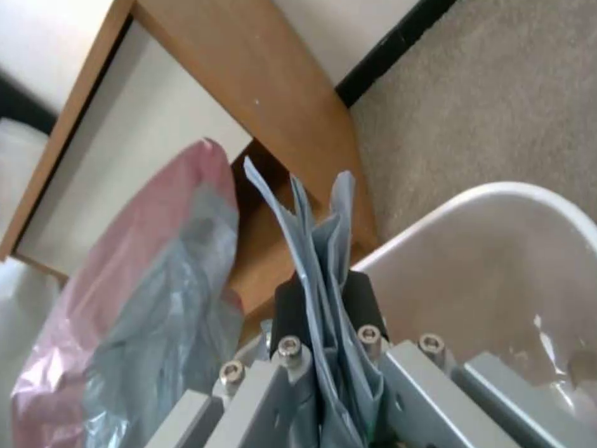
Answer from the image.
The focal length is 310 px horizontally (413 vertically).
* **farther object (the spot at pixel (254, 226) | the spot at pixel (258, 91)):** spot at pixel (254, 226)
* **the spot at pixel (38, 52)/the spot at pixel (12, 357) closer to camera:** spot at pixel (12, 357)
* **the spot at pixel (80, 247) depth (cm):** 44
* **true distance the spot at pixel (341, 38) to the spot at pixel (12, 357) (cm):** 71
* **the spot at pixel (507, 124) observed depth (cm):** 49
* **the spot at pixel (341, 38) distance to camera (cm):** 66
